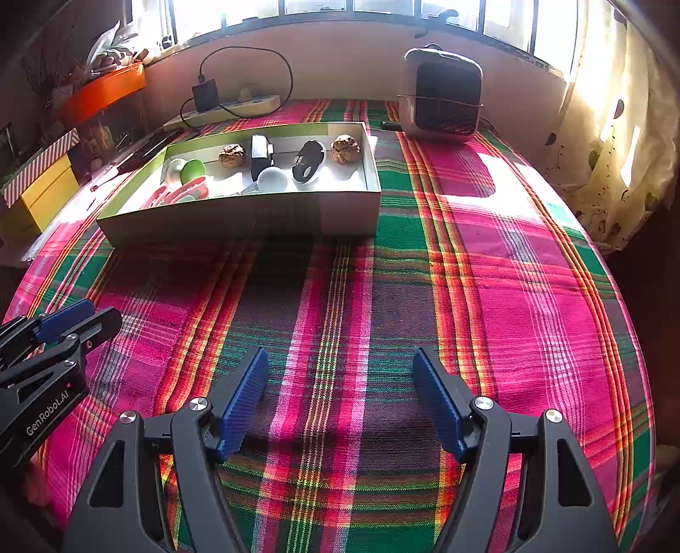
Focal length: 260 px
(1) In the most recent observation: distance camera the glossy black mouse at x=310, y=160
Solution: I'd say 20.4 centimeters.
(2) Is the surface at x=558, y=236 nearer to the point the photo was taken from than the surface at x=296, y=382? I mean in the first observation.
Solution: no
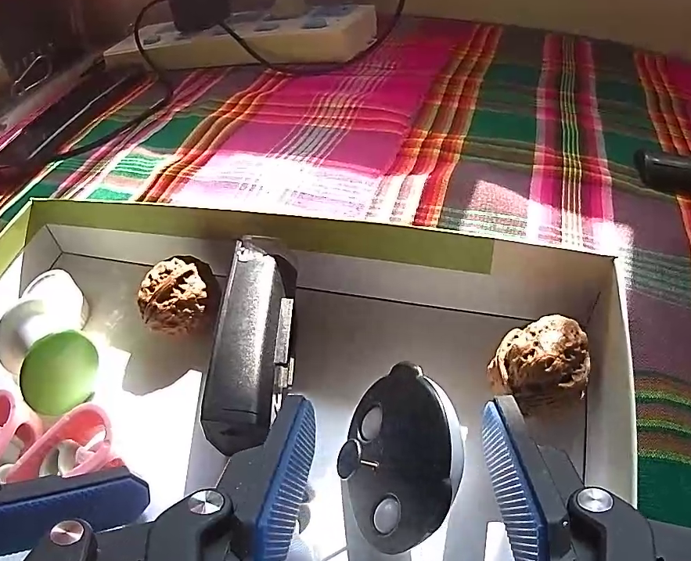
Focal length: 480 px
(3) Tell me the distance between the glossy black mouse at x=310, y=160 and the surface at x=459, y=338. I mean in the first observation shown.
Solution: Just about 17.8 centimeters.
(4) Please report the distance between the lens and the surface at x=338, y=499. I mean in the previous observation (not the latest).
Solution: I'd estimate 8.2 centimeters.
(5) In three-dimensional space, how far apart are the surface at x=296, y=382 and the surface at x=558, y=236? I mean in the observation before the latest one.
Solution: Just about 26.2 centimeters.
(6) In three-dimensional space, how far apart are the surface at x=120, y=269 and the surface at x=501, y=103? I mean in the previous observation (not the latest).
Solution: Straight line: 72.9 centimeters.
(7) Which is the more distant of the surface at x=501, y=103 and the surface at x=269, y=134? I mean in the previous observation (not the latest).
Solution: Farther: the surface at x=501, y=103
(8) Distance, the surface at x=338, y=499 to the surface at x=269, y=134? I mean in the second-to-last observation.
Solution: Roughly 30.9 centimeters.
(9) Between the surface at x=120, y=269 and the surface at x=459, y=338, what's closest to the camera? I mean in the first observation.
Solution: The surface at x=459, y=338 is closer.
